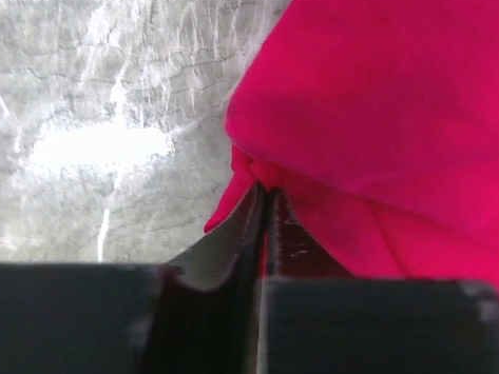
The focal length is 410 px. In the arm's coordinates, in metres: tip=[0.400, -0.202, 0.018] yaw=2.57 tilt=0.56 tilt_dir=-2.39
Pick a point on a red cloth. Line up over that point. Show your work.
Red cloth: at (445, 102)
Going straight down, the gripper lands at: (268, 191)
Gap right in the image ~ 0.058 m
Gap up in the image ~ 0.035 m
Image right, in the arm's axes = (cos(yaw), sin(yaw)) = (cos(2.57), sin(2.57)) = (-0.841, 0.541)
Image up, in the arm's axes = (-sin(yaw), cos(yaw)) = (-0.541, -0.841)
Move = gap right * image right + gap up * image up = 0.058 * (-0.841, 0.541) + 0.035 * (-0.541, -0.841) = (-0.068, 0.002) m
Target = tip + move = (0.400, -0.202) + (-0.068, 0.002) = (0.332, -0.200) m
Length of the move = sqrt((-0.068)**2 + 0.002**2) = 0.068 m
Already lined up (within 0.02 m)? 0.068 >= 0.02, so no
